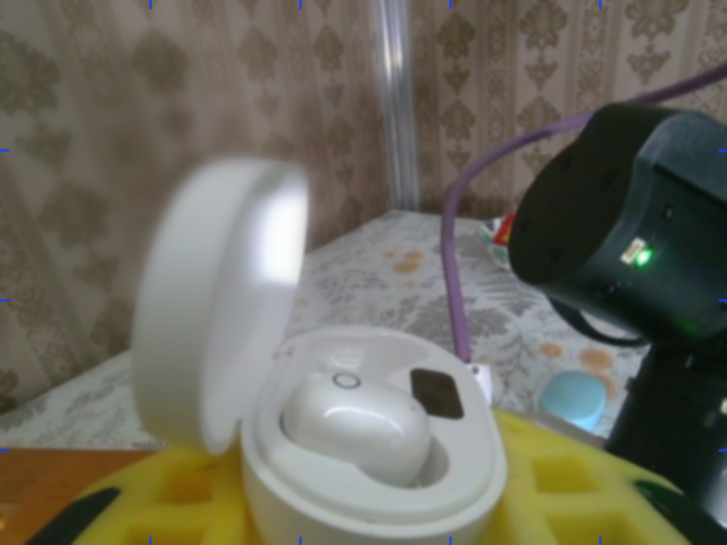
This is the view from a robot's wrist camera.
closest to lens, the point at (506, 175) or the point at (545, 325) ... point at (545, 325)
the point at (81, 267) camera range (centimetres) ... 47
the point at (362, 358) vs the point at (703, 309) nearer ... point at (362, 358)
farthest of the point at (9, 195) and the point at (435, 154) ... point at (435, 154)
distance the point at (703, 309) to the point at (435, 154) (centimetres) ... 74
